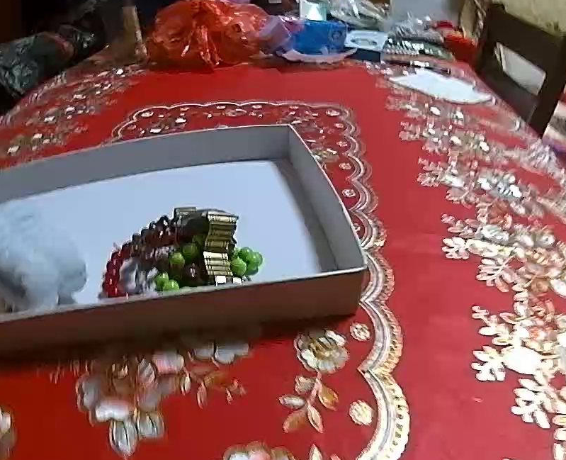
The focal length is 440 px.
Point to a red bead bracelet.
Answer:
[115, 272]

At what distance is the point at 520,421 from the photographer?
19.3cm

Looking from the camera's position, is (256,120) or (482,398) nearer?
(482,398)

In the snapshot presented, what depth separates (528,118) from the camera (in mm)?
679

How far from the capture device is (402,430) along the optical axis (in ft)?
0.616

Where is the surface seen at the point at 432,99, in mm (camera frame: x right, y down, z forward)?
(227, -207, 618)

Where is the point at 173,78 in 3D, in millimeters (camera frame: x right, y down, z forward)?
(-166, -262, 688)

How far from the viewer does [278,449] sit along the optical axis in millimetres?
178

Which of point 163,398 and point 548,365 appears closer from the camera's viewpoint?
point 163,398

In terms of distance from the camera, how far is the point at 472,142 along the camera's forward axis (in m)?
0.492

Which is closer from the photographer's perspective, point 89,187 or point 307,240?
point 307,240

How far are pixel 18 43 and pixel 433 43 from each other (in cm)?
99.7

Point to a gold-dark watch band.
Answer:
(217,248)

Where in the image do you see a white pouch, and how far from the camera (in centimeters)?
[23, 255], 21.9 centimeters

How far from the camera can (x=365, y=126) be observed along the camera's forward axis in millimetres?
497

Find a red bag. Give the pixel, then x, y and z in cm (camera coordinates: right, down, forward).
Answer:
(206, 30), at (-11.2, -36.1, 71.4)

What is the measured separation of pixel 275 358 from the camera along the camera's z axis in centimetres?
22.0

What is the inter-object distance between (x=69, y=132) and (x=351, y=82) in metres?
0.411

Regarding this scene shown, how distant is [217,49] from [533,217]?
1.866ft

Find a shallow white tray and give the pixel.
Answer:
(341, 258)

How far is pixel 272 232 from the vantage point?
311 millimetres

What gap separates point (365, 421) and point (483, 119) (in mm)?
524
